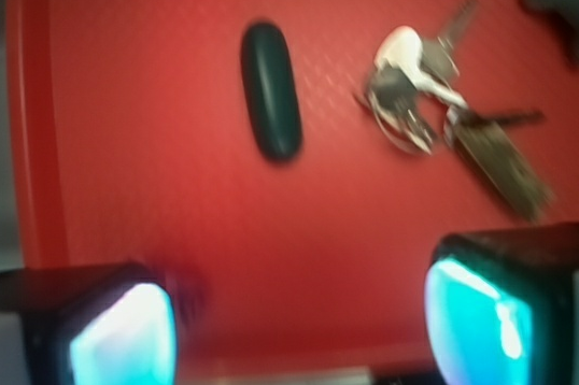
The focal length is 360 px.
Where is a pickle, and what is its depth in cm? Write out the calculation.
Location: (269, 89)
Edge pixels: (258, 22), (282, 163)
Size in the image = √((282 - 258)² + (163 - 22)²) = 143 px
True size ≈ 7.2 cm
Depth = focal length · true size / size in the image = 360 · 7.2 / 143 = 18.1 cm
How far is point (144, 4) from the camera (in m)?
0.19
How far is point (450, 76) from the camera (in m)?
0.19
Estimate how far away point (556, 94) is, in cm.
19.4
